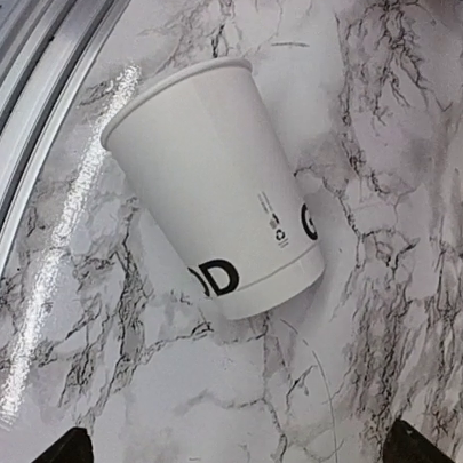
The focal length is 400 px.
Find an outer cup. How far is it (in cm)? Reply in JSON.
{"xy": [194, 145], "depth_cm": 16.1}
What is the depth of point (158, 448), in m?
0.221
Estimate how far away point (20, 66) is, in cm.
22.7
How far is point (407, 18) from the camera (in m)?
0.278
